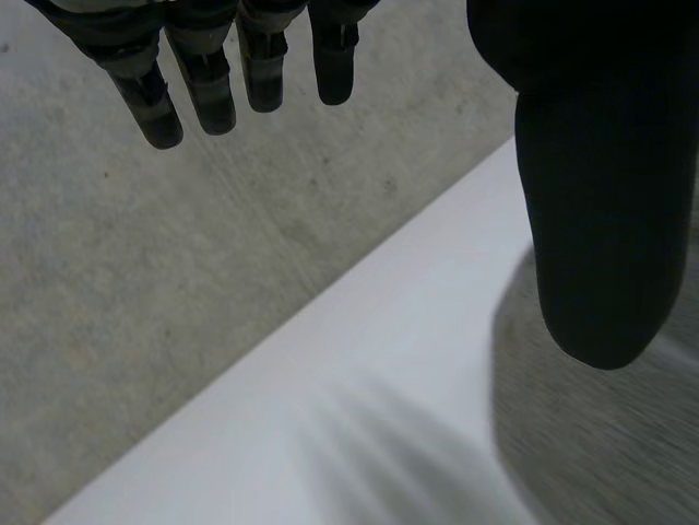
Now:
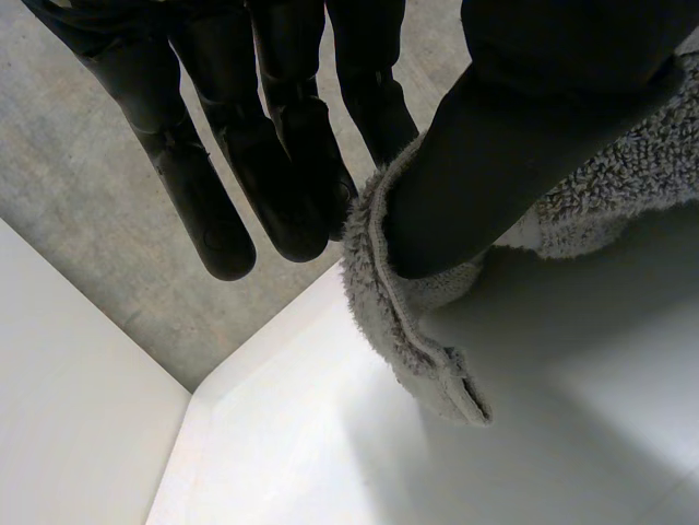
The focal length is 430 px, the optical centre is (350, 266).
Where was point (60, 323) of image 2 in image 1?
out of view
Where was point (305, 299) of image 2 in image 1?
[133, 464]
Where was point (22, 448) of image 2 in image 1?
out of view
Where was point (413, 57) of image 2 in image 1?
[265, 212]
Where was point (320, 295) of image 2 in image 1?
[147, 470]
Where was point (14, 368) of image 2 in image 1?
out of view
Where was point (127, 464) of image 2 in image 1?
out of view
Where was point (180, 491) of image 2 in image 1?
out of view
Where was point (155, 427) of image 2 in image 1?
out of view
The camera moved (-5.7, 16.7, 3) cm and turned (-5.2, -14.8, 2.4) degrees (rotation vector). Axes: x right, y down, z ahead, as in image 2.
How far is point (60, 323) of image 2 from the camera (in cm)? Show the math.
Match in image 1: out of view, so can't triangulate
Depth ≈ 50.1 cm
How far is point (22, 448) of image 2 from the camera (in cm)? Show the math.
Match in image 1: out of view, so can't triangulate
Depth ≈ 34.8 cm
